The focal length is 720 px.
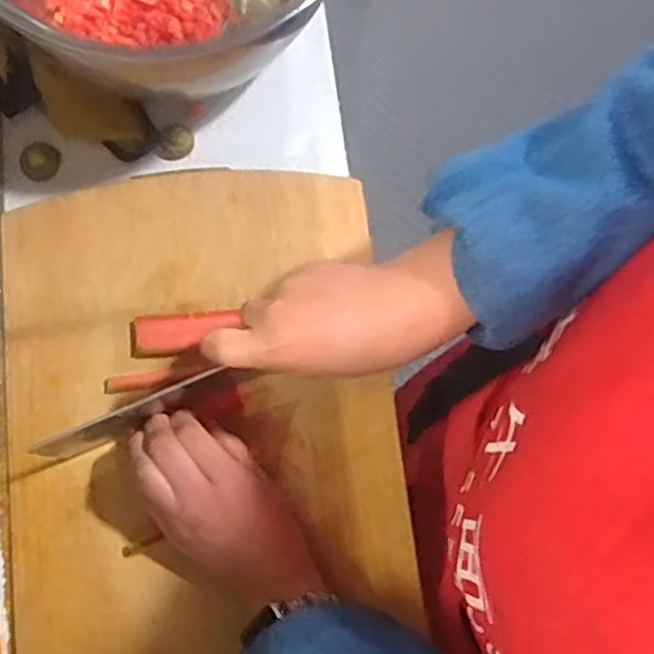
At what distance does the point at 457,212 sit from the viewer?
361 millimetres

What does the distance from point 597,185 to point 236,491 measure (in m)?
0.27

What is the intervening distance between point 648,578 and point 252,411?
1.047 ft

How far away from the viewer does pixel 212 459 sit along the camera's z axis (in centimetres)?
44.7

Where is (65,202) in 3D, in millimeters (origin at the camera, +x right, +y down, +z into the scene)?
(-201, -96, 531)

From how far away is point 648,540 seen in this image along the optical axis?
0.786 ft

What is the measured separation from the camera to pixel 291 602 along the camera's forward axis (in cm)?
43.7

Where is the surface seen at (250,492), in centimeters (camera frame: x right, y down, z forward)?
(-5.0, 10.4, 45.0)

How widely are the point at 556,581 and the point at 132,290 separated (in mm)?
364

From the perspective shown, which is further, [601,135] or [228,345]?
[228,345]

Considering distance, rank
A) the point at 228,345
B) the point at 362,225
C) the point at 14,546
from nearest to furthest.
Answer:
the point at 228,345 < the point at 14,546 < the point at 362,225

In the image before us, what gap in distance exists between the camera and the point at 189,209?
0.55m

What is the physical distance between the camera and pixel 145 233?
53.8 cm

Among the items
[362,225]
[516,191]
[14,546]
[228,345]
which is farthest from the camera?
[362,225]

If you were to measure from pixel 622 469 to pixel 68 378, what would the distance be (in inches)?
14.93

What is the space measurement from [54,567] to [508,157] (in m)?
0.39

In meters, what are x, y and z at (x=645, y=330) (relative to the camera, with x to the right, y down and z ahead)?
(0.118, 0.001, 0.287)

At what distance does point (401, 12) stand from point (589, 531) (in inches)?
88.43

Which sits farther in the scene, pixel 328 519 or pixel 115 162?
pixel 115 162

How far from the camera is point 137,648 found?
18.67 inches

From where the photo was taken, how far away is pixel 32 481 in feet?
1.60

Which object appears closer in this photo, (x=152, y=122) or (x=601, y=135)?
(x=601, y=135)

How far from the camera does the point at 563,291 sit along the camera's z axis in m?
0.36
